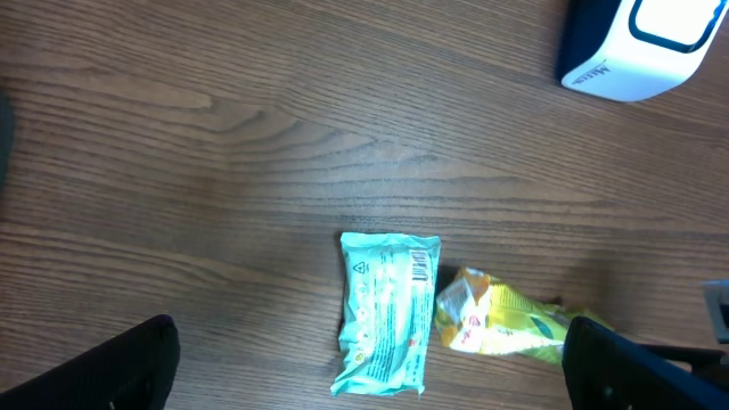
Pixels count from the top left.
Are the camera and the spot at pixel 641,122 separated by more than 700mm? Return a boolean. False
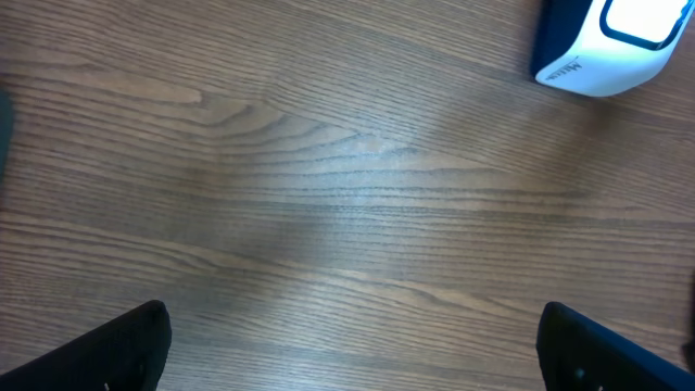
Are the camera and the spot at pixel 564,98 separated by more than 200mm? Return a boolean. True
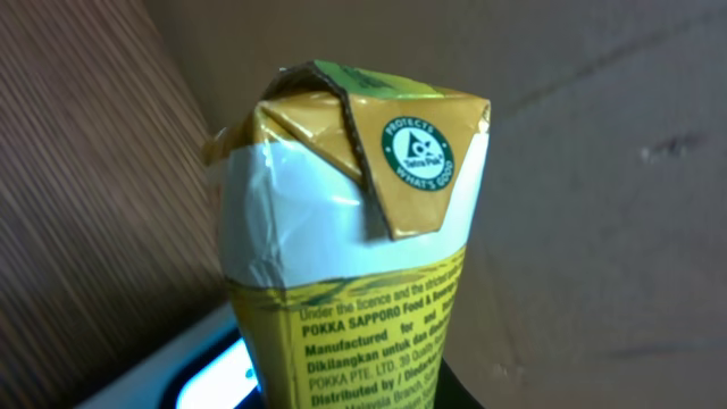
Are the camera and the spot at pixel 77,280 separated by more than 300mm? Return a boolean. False
